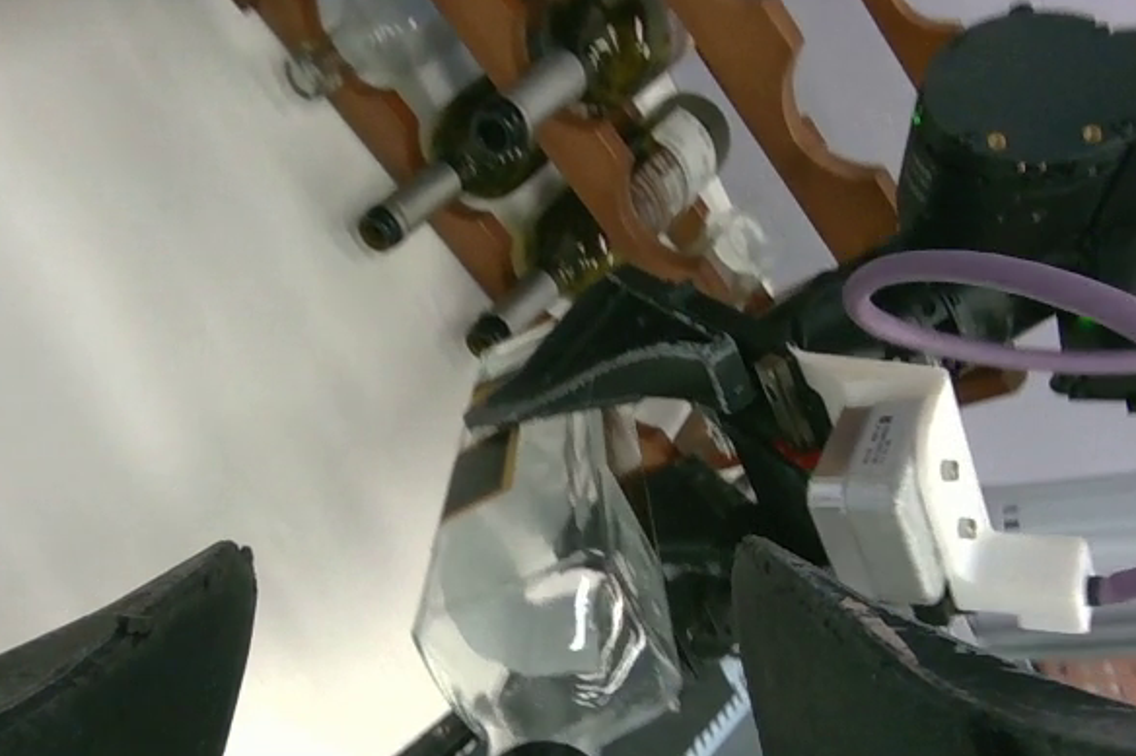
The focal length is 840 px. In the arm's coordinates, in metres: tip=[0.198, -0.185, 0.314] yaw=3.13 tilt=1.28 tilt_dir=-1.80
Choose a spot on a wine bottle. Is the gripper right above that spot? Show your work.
Wine bottle: at (605, 41)
Going straight down, the gripper lands at: (111, 659)
Error right in the picture ≈ 0.174 m
Error up in the picture ≈ 0.326 m
Picture right, in the arm's axes = (cos(yaw), sin(yaw)) = (cos(3.13), sin(3.13)) = (-1.000, 0.012)
Picture up, in the arm's axes = (-sin(yaw), cos(yaw)) = (-0.012, -1.000)
Move = error right * picture right + error up * picture up = 0.174 * (-1.000, 0.012) + 0.326 * (-0.012, -1.000) = (-0.178, -0.324) m
Goal = tip + move = (0.198, -0.185) + (-0.178, -0.324) = (0.020, -0.509) m
Length of the move = sqrt((-0.178)^2 + (-0.324)^2) = 0.370 m
Lined up (within 0.02 m)? 0.370 >= 0.02, so no
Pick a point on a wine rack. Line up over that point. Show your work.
Wine rack: at (744, 28)
Going straight down, the gripper lands at: (111, 659)
Error right in the picture ≈ 0.181 m
Error up in the picture ≈ 0.271 m
Picture right, in the arm's axes = (cos(yaw), sin(yaw)) = (cos(3.13), sin(3.13)) = (-1.000, 0.012)
Picture up, in the arm's axes = (-sin(yaw), cos(yaw)) = (-0.012, -1.000)
Move = error right * picture right + error up * picture up = 0.181 * (-1.000, 0.012) + 0.271 * (-0.012, -1.000) = (-0.184, -0.269) m
Goal = tip + move = (0.198, -0.185) + (-0.184, -0.269) = (0.014, -0.454) m
Length of the move = sqrt((-0.184)^2 + (-0.269)^2) = 0.326 m
Lined up before the move (within 0.02 m)? 0.326 >= 0.02, so no
